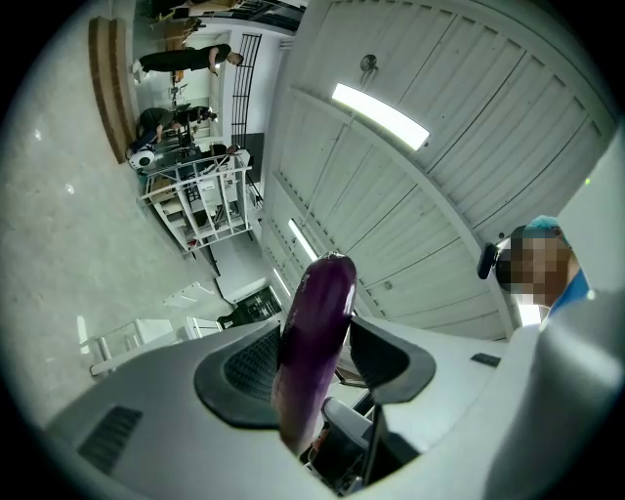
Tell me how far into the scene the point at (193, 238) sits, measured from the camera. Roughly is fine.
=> 336 cm
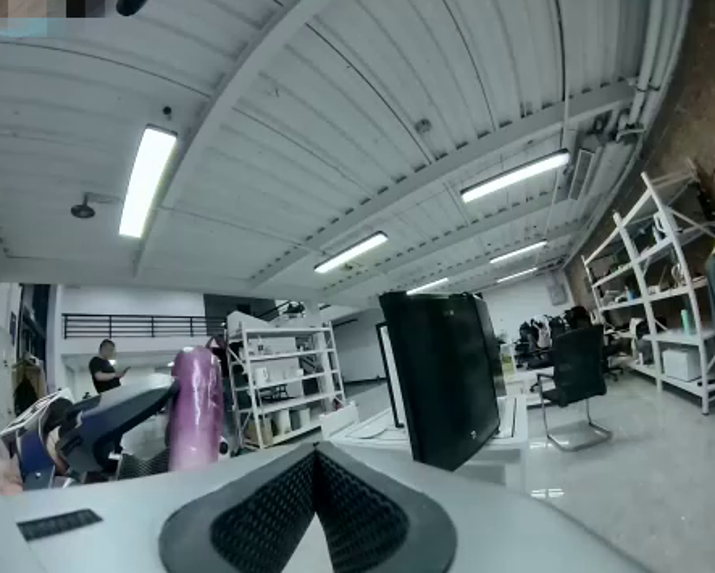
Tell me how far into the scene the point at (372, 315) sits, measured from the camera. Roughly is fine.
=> 628 cm
